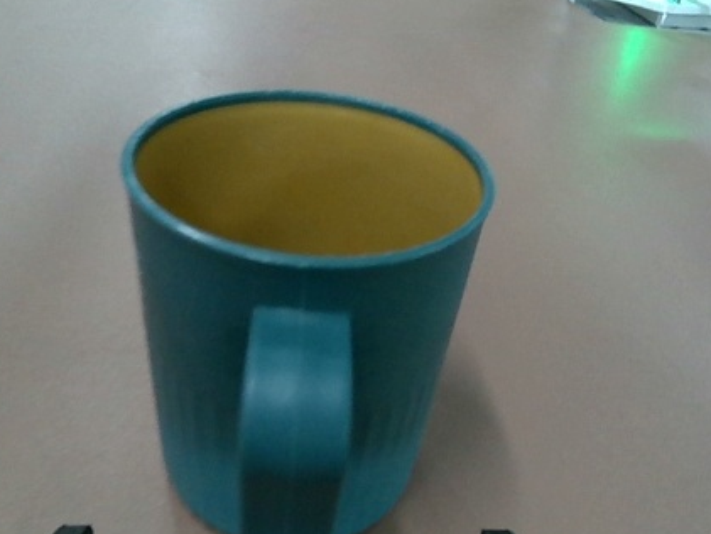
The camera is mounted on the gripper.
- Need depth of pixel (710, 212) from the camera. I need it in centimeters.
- 36.2 cm
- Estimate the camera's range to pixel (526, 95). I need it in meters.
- 0.489 m
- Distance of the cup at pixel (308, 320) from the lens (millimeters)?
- 117 mm
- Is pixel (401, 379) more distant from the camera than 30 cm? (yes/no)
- No
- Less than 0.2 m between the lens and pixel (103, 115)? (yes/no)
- No
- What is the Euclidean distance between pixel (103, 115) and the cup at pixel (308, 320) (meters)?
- 0.312 m
